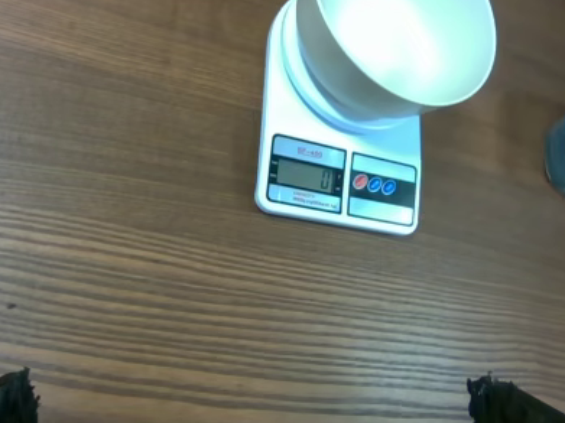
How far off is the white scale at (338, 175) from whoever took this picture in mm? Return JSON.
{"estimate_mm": 390}
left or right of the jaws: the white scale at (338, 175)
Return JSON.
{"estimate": "right"}
